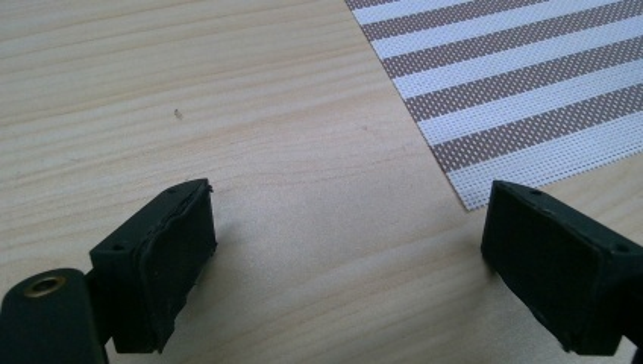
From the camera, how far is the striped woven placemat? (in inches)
It's roughly 5.1 inches from the lens.
